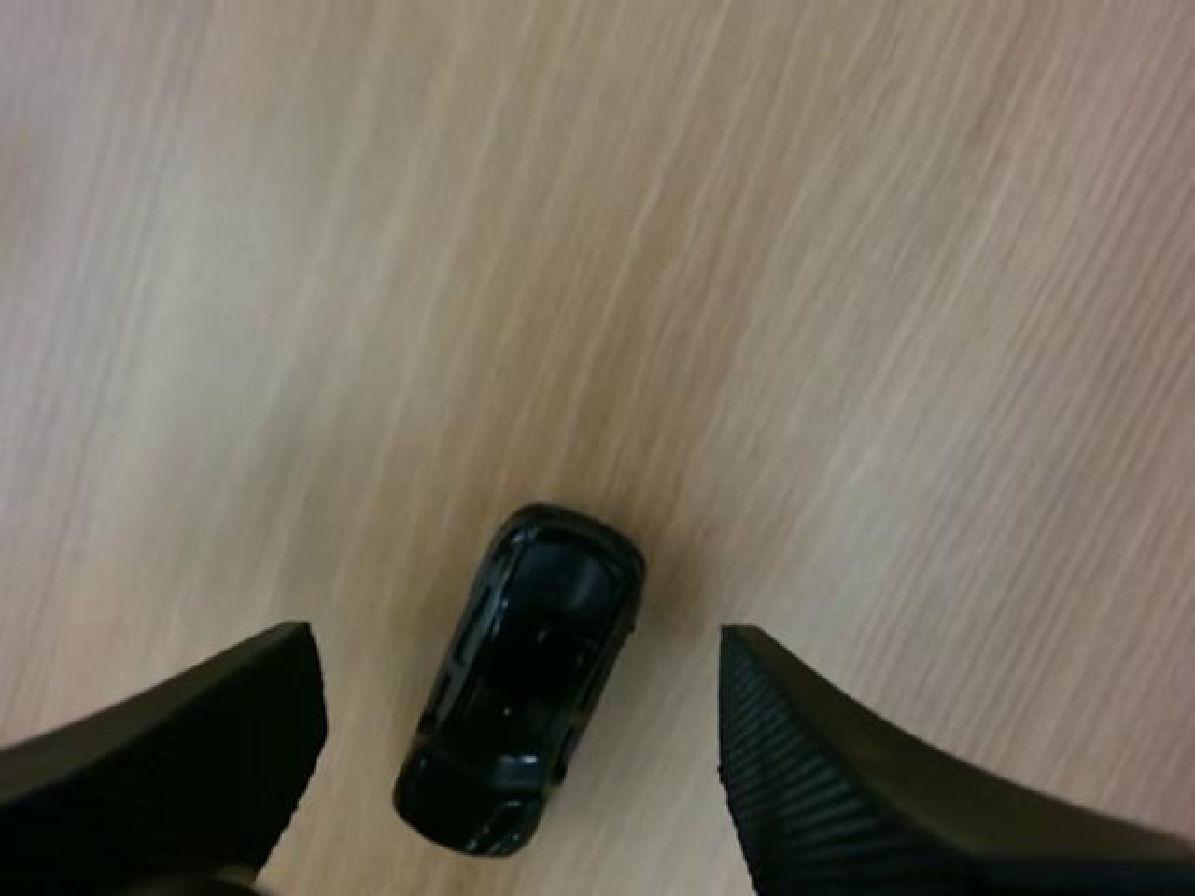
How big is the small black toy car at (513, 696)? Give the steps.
True span ≈ 6.5 cm
Opposite edges: (449, 846), (589, 520)
Span in pixels = √((589 - 449)² + (846 - 520)²) = 355 px
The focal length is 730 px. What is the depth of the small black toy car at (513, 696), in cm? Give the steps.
Distance = focal length × true span / span in pixels = 730 × 6.5 / 355 = 13.4 cm
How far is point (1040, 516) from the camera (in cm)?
13.8
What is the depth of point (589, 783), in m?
0.15
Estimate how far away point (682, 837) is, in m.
0.15
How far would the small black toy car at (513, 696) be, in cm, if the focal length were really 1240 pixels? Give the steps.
Distance = focal length × true span / span in pixels = 1240 × 6.5 / 355 = 22.7 cm
